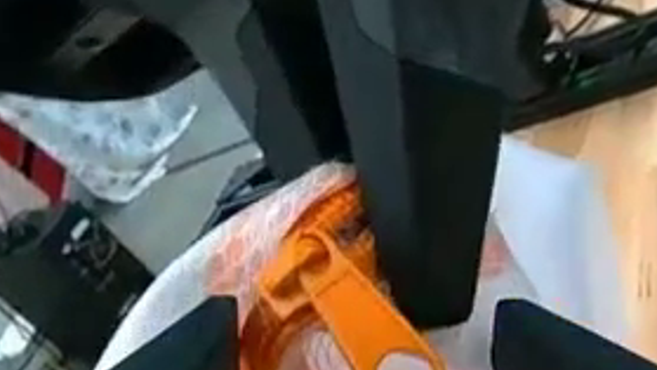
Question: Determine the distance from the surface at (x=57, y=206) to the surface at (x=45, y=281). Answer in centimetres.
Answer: 26.3

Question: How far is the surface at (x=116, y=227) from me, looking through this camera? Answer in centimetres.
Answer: 398.5

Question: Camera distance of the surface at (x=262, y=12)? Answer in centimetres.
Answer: 11.6

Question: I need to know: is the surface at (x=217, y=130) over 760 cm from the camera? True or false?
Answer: false

